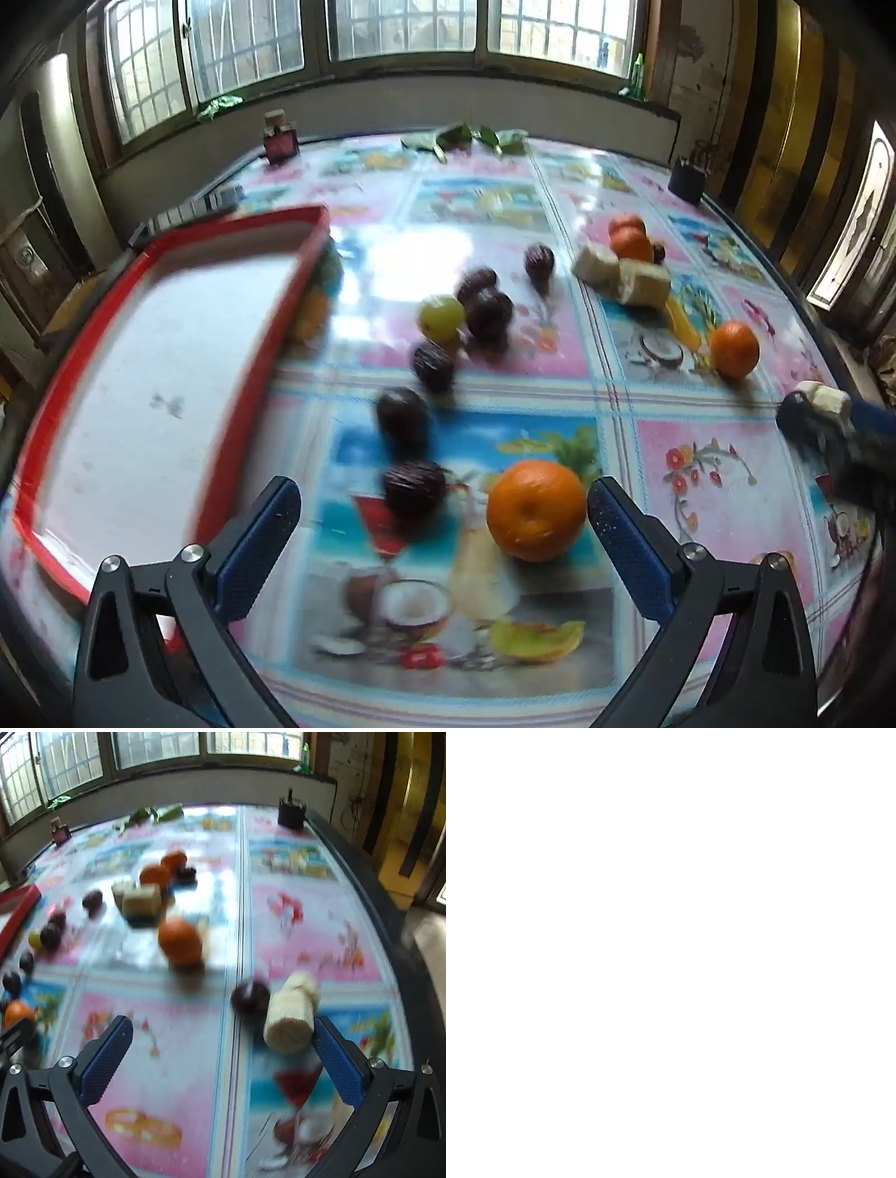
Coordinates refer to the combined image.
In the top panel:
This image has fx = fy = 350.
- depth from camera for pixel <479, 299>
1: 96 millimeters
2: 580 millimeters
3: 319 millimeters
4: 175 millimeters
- 4
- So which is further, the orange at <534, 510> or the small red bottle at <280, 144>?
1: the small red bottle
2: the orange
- 1
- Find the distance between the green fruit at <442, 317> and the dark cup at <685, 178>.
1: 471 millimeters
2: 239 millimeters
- 1
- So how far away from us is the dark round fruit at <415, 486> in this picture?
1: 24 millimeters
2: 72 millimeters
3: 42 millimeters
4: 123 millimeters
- 4
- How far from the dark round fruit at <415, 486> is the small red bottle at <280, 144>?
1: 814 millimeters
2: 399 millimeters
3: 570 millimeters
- 3
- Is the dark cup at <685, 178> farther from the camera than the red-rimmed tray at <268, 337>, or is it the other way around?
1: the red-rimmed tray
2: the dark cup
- 2
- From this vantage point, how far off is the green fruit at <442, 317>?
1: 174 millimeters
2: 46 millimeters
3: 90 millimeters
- 1
